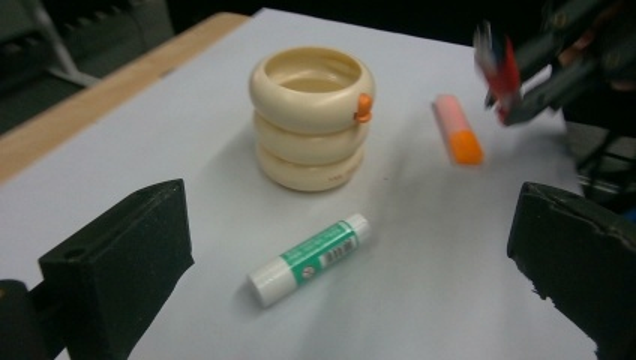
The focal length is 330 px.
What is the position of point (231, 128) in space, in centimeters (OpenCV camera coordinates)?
(-9.5, -5.8, 36.0)

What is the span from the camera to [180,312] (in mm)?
218

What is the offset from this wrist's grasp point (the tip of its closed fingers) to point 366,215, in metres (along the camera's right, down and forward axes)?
(0.033, 0.023, 0.171)

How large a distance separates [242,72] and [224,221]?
0.833 feet

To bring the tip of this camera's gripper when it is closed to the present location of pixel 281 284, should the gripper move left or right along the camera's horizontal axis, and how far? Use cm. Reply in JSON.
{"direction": "left", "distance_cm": 3.4}

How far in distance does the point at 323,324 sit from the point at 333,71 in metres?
0.21

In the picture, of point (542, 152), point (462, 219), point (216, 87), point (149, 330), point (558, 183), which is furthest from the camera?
point (216, 87)

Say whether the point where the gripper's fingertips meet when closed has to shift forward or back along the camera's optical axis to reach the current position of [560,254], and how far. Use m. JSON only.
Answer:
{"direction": "back", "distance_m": 0.042}

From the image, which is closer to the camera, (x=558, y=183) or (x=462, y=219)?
(x=462, y=219)

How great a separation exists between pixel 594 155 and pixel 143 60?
1265 millimetres

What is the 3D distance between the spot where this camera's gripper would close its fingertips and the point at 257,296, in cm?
13.3

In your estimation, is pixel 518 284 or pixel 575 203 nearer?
pixel 575 203

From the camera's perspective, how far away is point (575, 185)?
324mm

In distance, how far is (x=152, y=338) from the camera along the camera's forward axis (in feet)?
0.68

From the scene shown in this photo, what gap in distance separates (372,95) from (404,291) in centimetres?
15.0

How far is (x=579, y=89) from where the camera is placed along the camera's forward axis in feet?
0.53

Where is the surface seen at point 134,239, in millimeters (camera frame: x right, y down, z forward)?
(-36, 12, 64)

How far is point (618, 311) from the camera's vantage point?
2.37 inches

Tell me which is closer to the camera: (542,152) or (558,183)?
(558,183)

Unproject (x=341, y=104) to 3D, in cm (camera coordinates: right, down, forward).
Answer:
(1.7, -5.5, 23.5)

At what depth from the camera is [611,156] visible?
117.2cm

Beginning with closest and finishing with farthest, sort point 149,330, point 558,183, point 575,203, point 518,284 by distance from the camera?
point 575,203
point 149,330
point 518,284
point 558,183

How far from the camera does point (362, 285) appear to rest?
0.24 m

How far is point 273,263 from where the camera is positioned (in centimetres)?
22.1

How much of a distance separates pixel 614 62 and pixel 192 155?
1.062 feet

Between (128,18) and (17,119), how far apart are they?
1.08m

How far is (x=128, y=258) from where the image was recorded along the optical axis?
6.3 cm
